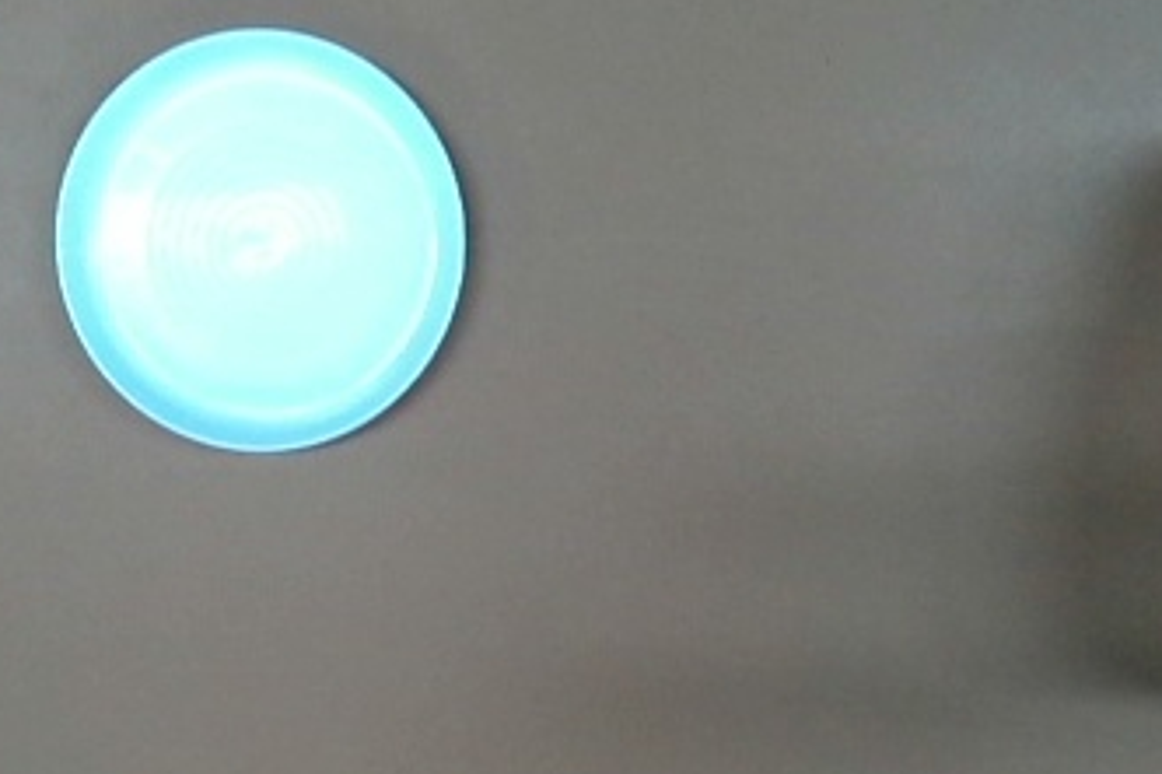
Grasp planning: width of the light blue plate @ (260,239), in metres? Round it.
0.18
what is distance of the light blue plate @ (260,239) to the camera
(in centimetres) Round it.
62
